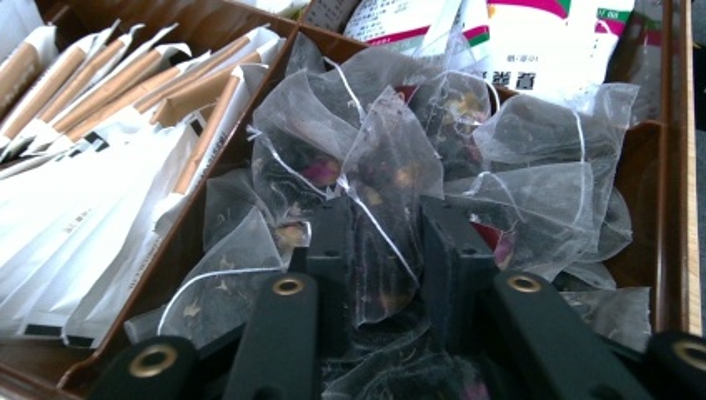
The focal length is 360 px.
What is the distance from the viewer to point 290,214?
0.114 m

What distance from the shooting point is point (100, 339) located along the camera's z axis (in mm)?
97

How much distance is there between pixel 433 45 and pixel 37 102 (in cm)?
14.5

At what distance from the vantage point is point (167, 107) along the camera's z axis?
111 millimetres

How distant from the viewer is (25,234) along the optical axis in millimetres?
102

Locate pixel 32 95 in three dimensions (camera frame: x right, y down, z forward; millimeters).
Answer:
(-117, -38, 132)

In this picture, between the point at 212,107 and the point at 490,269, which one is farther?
the point at 212,107

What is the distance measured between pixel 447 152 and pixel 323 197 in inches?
1.63

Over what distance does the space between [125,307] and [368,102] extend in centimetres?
9.0

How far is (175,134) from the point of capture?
109mm

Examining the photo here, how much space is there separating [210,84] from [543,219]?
111 mm

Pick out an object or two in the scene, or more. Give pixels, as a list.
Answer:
- mesh tea bag (387, 179)

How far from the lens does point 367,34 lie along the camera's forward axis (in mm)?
155

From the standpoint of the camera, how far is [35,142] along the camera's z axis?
121 mm

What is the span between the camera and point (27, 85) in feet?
0.443

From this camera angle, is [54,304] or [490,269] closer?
[490,269]

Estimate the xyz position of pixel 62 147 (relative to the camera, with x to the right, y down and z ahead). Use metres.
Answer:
(-0.094, -0.017, 0.116)

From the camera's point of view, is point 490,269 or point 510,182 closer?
point 490,269
